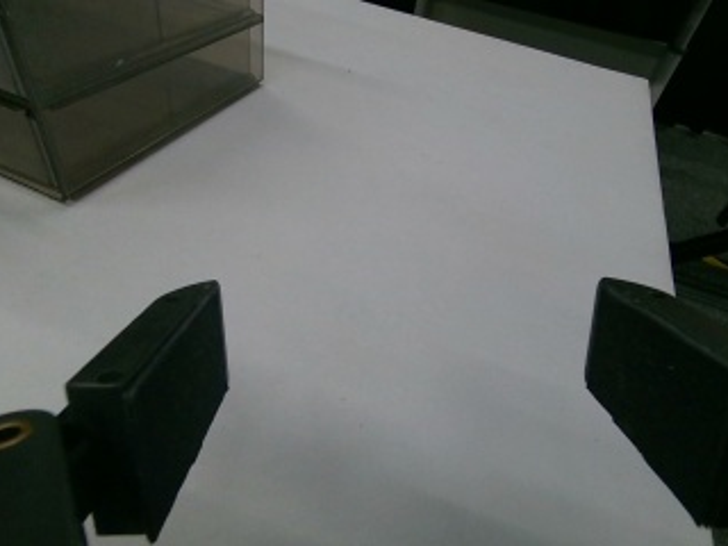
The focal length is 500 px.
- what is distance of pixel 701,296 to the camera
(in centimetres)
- Depth: 124.8 cm.
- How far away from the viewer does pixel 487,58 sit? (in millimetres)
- Depth: 357 mm.
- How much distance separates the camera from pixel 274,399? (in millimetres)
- The camera is 133 mm from pixel 274,399.
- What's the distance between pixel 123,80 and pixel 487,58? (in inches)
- 10.4 in
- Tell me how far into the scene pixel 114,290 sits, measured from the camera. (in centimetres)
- About 15.3 cm.
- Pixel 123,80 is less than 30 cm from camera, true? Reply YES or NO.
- YES
